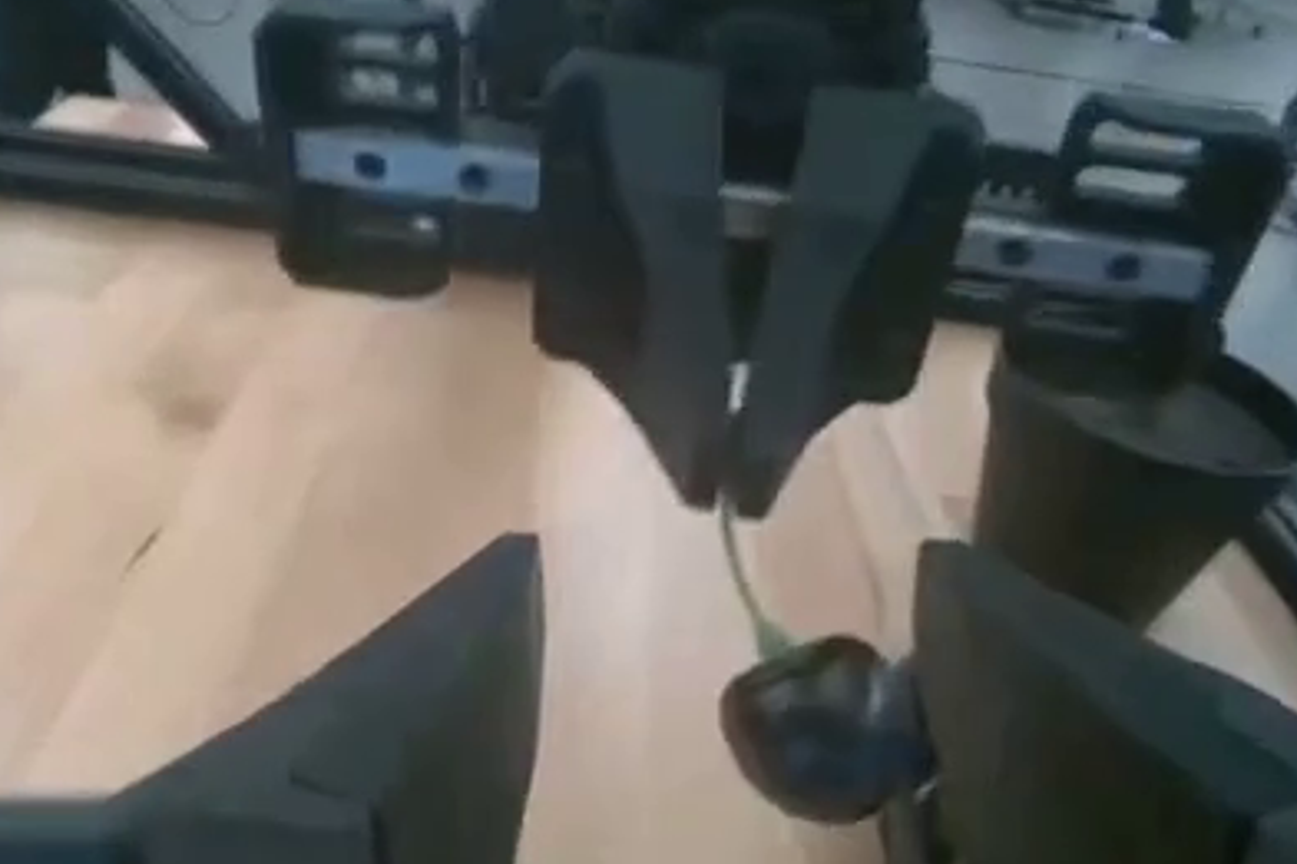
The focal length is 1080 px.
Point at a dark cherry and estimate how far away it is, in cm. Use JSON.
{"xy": [822, 713], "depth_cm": 14.3}
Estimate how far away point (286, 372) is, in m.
0.524
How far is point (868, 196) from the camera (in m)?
0.172
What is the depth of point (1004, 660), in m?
0.084
